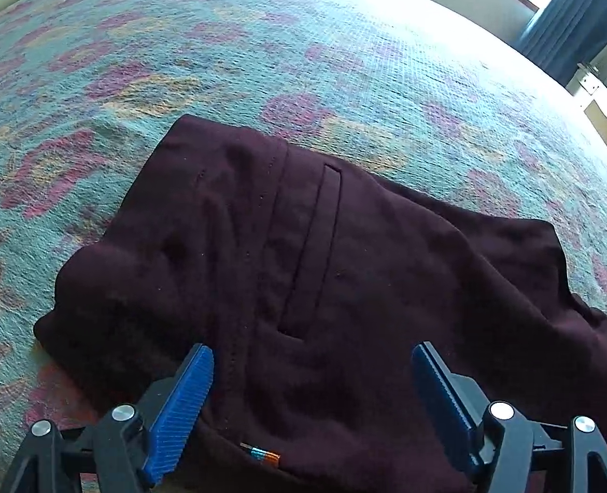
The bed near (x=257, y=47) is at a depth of 29.4 centimetres.
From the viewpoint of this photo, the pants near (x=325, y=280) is 14.2 centimetres away.
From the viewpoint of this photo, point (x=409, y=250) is 16.0 centimetres away.
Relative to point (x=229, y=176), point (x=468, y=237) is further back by 3.3 centimetres.
